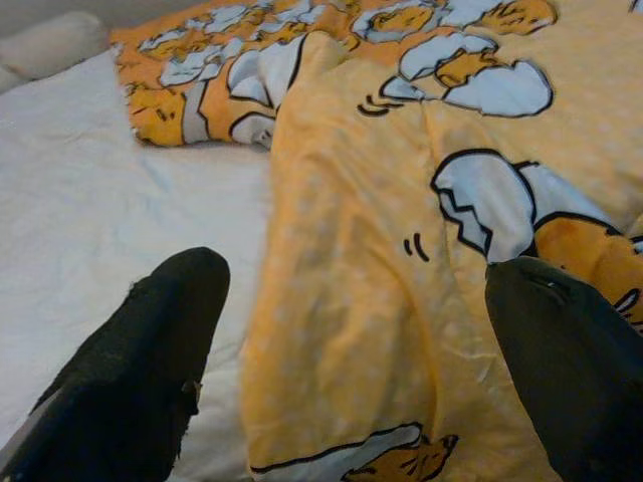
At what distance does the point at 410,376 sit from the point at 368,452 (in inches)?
3.70

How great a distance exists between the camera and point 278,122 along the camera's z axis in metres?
0.431

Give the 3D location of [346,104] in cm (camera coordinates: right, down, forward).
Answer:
(1.8, -13.1, 38.7)

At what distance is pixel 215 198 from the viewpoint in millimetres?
491

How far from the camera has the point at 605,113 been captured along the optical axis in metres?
0.417

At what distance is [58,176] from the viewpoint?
2.112 feet

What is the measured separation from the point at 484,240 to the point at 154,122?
496mm

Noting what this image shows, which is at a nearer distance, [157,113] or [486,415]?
[486,415]

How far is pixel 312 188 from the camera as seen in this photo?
1.156ft

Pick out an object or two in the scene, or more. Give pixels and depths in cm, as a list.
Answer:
- fabric (373,301): 33.9 cm

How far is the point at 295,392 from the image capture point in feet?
1.098

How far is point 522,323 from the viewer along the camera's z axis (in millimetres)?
85

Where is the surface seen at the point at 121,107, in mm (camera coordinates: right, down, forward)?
(-393, -261, 781)

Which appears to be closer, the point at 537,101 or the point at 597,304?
the point at 597,304

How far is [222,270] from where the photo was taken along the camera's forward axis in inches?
3.99

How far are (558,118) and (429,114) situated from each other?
157 millimetres

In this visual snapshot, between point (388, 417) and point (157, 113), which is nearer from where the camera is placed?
point (388, 417)

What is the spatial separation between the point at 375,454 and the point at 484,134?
0.315 m
